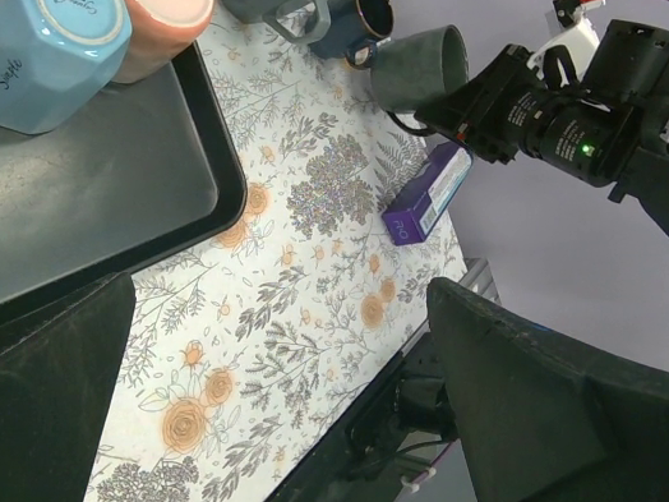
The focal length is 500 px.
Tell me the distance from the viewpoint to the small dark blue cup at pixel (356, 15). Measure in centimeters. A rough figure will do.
~50 centimeters.

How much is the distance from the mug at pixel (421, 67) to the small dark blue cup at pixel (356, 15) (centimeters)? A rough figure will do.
~9 centimeters.

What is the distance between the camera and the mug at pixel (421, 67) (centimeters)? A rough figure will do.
~52 centimeters.

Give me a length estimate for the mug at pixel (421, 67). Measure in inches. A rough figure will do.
~4 inches.

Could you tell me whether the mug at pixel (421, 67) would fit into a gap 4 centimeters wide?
No.

